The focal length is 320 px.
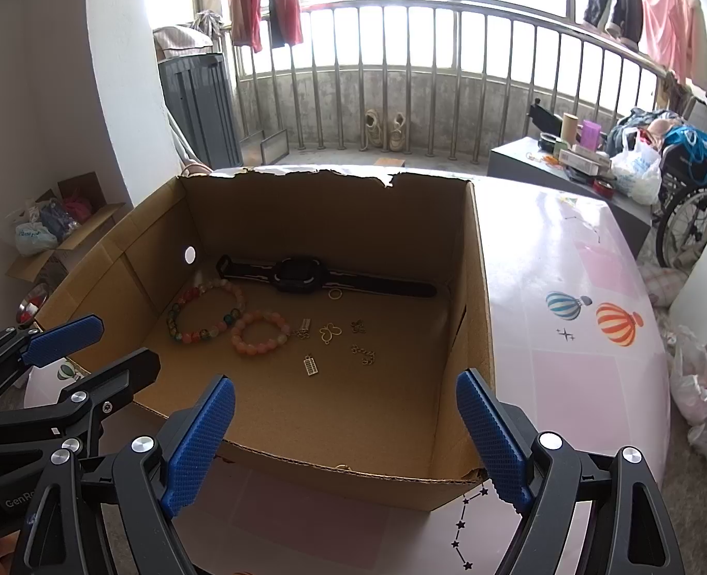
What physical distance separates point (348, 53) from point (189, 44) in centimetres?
98.0

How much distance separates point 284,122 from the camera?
197.9cm

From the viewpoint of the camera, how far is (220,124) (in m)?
1.284

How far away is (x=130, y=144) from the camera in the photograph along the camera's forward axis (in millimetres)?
786

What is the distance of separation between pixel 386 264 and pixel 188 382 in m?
0.232

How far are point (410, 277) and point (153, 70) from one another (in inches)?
45.59

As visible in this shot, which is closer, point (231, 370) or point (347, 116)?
point (231, 370)

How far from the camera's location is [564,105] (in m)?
1.358

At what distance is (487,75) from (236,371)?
6.410ft

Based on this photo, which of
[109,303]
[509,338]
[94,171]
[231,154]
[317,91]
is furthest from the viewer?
[317,91]

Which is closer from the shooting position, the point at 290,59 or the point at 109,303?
the point at 109,303

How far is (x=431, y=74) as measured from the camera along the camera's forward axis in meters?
1.524

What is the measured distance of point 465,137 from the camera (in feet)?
5.736

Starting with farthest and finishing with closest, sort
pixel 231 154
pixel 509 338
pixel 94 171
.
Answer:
pixel 231 154 → pixel 94 171 → pixel 509 338

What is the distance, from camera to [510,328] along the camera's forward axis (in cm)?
30.9

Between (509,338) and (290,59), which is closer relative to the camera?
(509,338)

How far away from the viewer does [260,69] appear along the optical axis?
172.0cm

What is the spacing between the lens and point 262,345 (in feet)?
0.944

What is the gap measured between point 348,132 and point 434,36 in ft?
2.865

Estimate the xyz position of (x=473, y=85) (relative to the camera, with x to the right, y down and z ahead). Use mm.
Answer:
(708, -1190, 1497)

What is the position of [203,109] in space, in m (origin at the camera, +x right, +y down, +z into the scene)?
(-0.673, -0.806, 1.151)

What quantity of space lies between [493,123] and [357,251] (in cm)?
182.9

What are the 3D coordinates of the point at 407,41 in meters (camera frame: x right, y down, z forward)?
(0.313, -1.412, 1.405)
